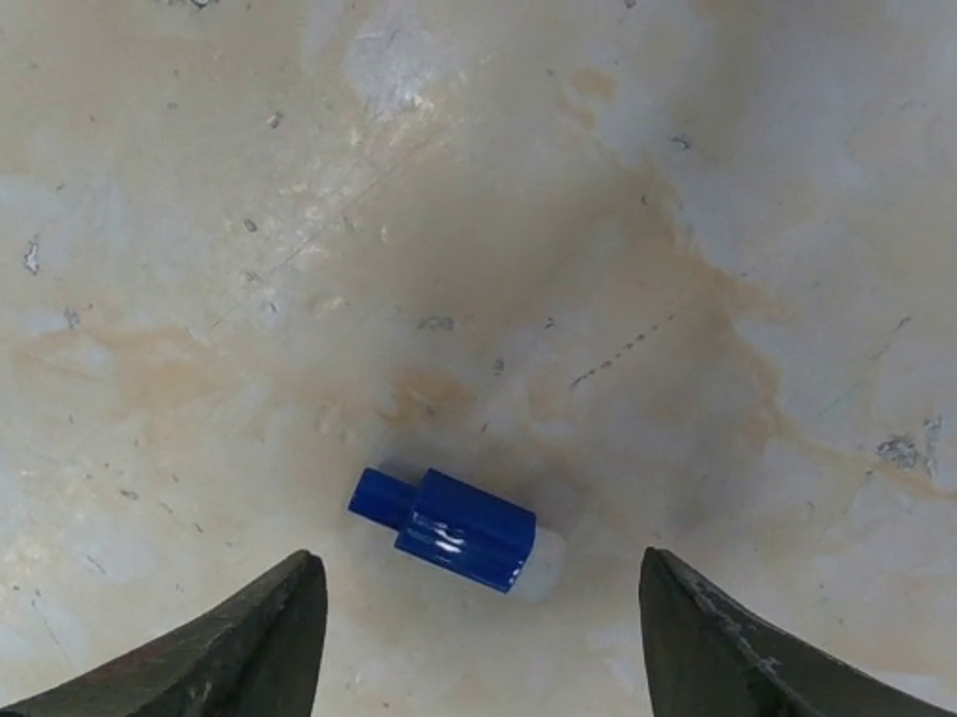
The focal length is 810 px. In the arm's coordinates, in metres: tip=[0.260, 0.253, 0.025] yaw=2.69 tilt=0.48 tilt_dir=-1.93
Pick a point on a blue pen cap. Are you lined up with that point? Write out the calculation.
Blue pen cap: pixel (467, 532)
Where the gripper would land: (482, 566)
Gap right in the image ≈ -0.002 m
Gap up in the image ≈ 0.007 m
Image right, in the arm's axes = (cos(yaw), sin(yaw)) = (cos(2.69), sin(2.69)) = (-0.900, 0.436)
Image up, in the arm's axes = (-sin(yaw), cos(yaw)) = (-0.436, -0.900)
Move = gap right × image right + gap up × image up = -0.002 × (-0.900, 0.436) + 0.007 × (-0.436, -0.900) = (-0.001, -0.007) m
Target = tip + move = (0.260, 0.253) + (-0.001, -0.007) = (0.259, 0.246) m
Distance to move = √((-0.001)² + (-0.007)²) = 0.007 m
Lined up (within 0.02 m)? 0.007 < 0.02, so yes
